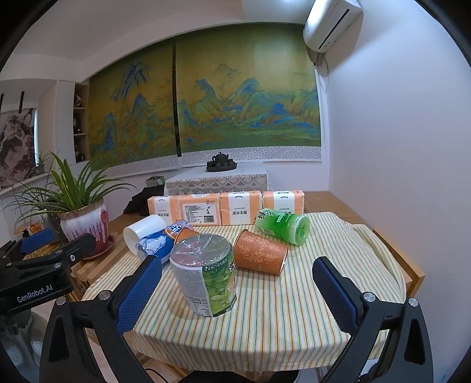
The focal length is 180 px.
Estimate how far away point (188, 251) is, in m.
0.219
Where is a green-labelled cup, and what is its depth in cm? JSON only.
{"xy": [204, 277], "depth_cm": 19.3}
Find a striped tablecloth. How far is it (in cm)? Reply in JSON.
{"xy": [294, 309], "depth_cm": 22.3}
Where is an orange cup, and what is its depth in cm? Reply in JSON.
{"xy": [260, 256], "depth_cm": 28.4}
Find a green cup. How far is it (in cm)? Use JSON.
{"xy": [282, 225], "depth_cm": 37.8}
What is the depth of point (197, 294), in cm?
20.4
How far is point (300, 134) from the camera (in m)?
1.648
